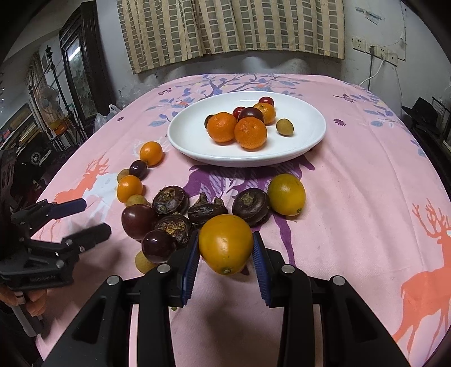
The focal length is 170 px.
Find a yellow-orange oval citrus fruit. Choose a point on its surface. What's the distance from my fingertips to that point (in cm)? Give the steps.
Where the fingertips would meet: at (228, 240), depth ≈ 12.9 cm
Yellow-orange oval citrus fruit: at (225, 243), depth ≈ 10.1 cm
Ahead = object depth − fingertip depth = 10.1 − 12.9 = -2.8 cm
Right of the fingertips ≈ -0.2 cm
Down from the fingertips ≈ -0.6 cm
Straight-line distance = √(ahead² + right² + down²) = √((-2.8)² + (-0.2)² + (-0.6)²) = 2.9 cm
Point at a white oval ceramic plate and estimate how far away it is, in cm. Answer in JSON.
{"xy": [197, 147], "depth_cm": 25.6}
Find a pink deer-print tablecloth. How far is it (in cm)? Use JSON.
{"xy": [366, 198], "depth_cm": 15.2}
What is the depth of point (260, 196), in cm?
15.6
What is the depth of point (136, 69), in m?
0.941
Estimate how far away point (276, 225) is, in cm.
16.1
